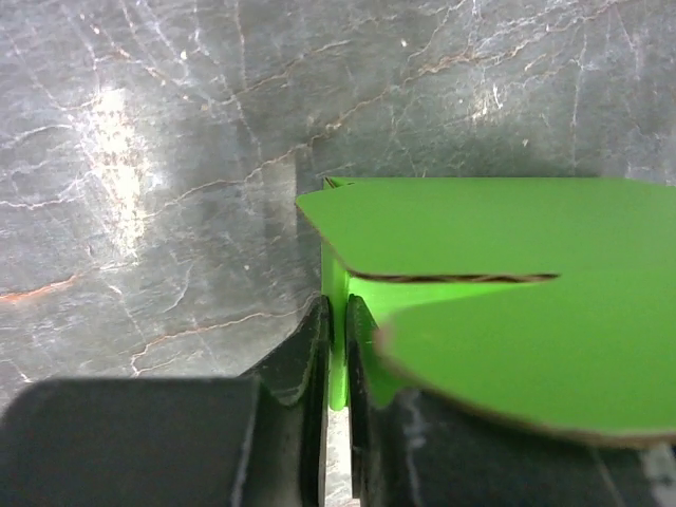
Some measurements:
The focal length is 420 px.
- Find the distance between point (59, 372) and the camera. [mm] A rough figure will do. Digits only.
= 141
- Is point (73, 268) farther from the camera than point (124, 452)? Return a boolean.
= true
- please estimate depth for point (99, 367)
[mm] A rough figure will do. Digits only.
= 144
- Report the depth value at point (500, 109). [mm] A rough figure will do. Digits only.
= 153
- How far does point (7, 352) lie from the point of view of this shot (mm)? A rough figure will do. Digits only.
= 134
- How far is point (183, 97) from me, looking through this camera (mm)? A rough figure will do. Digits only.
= 122
